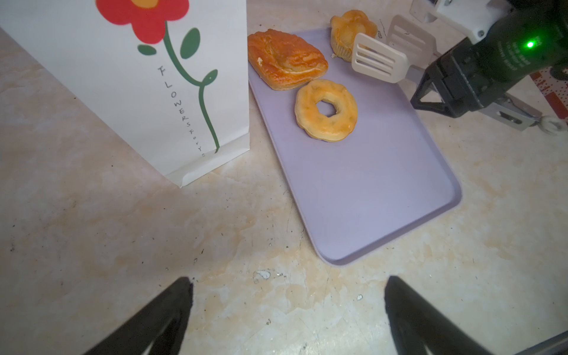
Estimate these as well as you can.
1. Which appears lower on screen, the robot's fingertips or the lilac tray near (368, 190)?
the robot's fingertips
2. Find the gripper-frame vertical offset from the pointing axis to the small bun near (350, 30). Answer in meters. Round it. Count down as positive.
-0.14
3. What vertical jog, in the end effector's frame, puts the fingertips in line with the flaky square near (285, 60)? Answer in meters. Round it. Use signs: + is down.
-0.10
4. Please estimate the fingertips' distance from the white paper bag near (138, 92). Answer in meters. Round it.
0.14
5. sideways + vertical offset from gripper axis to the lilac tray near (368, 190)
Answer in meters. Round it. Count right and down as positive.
0.13, 0.07
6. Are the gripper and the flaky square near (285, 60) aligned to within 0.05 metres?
no
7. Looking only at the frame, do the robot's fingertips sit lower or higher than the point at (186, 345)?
higher
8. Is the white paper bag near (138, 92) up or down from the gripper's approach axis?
up
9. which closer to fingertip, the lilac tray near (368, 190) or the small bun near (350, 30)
lilac tray
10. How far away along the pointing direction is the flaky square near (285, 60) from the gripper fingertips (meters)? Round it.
0.29
